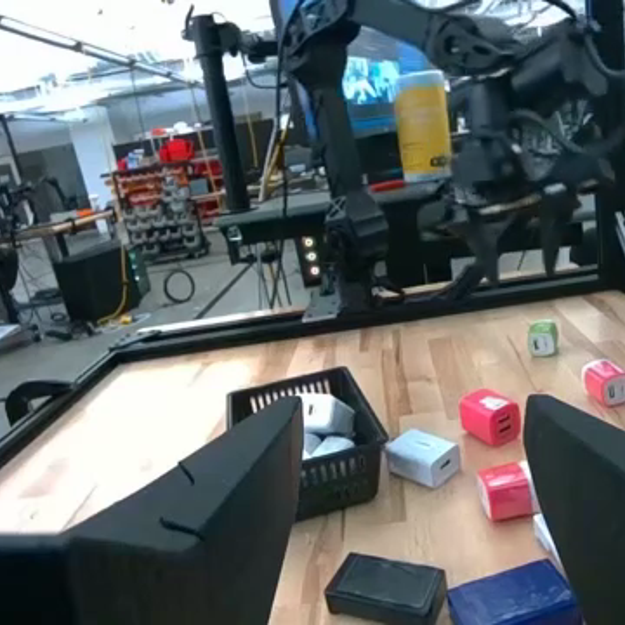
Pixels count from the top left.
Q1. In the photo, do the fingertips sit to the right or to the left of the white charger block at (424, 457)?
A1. left

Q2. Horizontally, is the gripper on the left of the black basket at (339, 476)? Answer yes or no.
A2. no

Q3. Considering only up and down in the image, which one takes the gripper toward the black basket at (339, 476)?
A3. down

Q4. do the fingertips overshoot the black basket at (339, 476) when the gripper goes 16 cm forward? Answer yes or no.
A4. no

